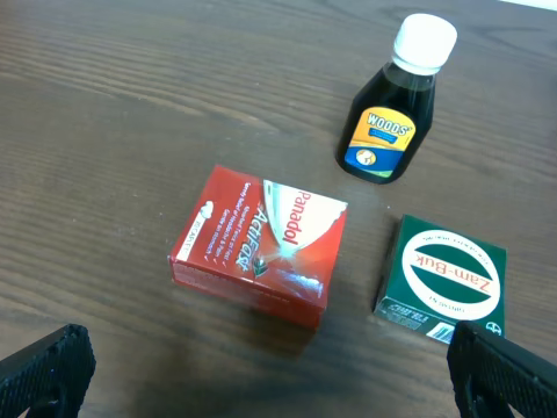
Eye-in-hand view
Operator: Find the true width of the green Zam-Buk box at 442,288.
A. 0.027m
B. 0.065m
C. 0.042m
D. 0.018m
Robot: B
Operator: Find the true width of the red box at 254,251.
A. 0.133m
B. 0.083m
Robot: B
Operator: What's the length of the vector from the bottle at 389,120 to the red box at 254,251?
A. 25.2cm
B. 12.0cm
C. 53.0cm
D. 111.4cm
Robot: B
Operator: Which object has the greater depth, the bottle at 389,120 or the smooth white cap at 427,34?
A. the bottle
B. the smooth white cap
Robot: A
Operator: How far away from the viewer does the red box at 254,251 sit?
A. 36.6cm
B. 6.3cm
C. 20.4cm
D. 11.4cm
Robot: C
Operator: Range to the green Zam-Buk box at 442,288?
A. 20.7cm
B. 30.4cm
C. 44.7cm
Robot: A
